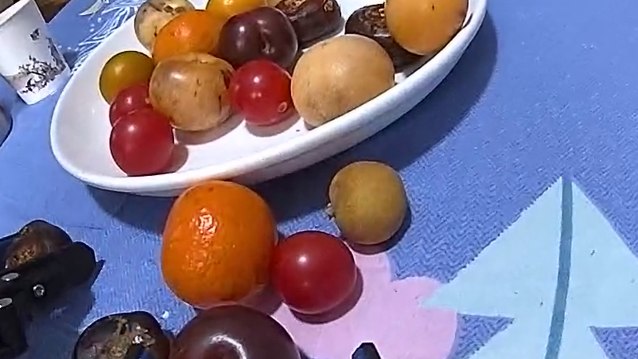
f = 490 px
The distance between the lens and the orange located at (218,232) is 0.153 m.
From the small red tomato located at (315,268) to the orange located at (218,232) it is 0.032 m.
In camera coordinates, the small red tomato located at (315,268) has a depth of 0.151 m.
